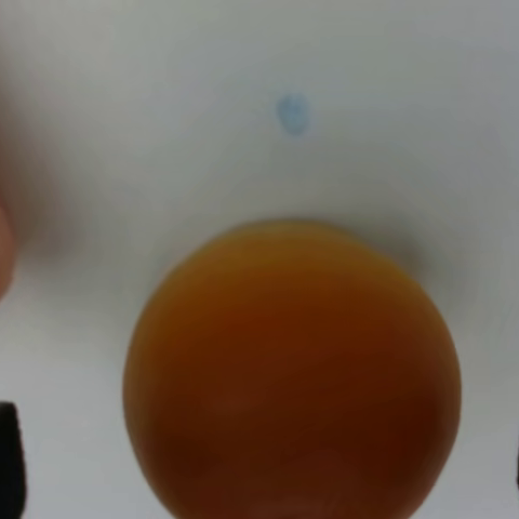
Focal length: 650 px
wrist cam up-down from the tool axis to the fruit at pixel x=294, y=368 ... up: 0.011 meters
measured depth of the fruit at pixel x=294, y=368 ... 0.118 meters
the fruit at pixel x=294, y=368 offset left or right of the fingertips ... right: 0.004 meters
